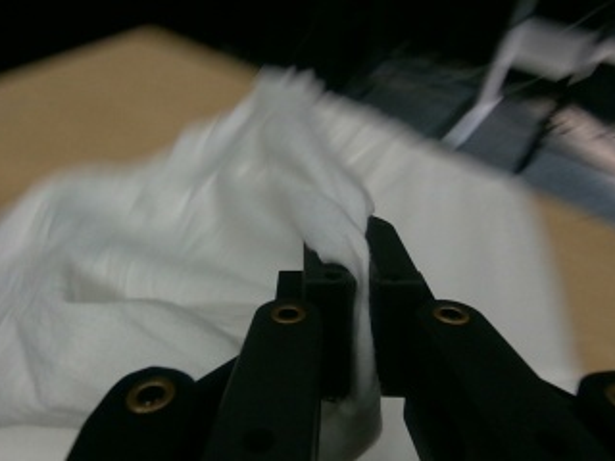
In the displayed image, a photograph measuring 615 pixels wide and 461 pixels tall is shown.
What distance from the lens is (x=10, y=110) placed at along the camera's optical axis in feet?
1.57

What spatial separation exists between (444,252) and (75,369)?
30.9 centimetres

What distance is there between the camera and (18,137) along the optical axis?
444mm

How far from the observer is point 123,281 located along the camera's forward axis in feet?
1.04

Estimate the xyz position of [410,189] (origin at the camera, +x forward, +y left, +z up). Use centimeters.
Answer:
(44.7, -11.0, 4.4)

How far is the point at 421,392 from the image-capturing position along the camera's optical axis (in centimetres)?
7.2

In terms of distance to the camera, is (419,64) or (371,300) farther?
(419,64)

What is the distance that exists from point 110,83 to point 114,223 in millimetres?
276

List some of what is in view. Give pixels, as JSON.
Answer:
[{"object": "white garment", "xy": [281, 193]}]

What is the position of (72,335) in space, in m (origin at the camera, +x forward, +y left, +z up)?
(0.277, 0.158, -0.070)

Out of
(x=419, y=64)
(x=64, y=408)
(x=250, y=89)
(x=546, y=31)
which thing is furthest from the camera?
(x=419, y=64)

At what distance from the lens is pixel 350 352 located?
8.3 cm

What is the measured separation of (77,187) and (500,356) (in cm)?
40.6

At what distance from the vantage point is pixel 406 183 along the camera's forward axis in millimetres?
453

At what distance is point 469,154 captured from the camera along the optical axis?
161.6 centimetres

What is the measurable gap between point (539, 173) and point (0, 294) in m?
1.69

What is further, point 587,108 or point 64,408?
point 587,108

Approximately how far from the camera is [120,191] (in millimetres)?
388
